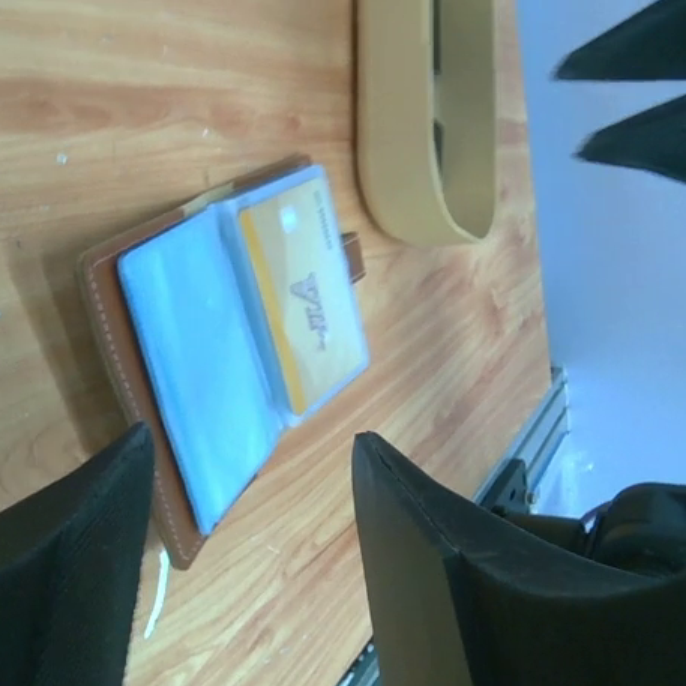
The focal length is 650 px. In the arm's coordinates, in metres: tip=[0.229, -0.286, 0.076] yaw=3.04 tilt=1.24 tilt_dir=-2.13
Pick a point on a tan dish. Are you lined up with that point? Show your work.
Tan dish: at (427, 90)
Where the gripper would land, going straight down: (73, 442)
Gap right in the image ≈ 0.142 m
Gap up in the image ≈ 0.162 m
Image right, in the arm's axes = (cos(yaw), sin(yaw)) = (cos(3.04), sin(3.04)) = (-0.995, 0.101)
Image up, in the arm's axes = (-sin(yaw), cos(yaw)) = (-0.101, -0.995)
Move = gap right · image right + gap up · image up = 0.142 · (-0.995, 0.101) + 0.162 · (-0.101, -0.995) = (-0.158, -0.147) m
Goal = tip + move = (0.229, -0.286) + (-0.158, -0.147) = (0.071, -0.433) m
Length of the move = √((-0.158)² + (-0.147)²) = 0.216 m
Lined up (within 0.02 m)? 0.216 ≥ 0.02, so no
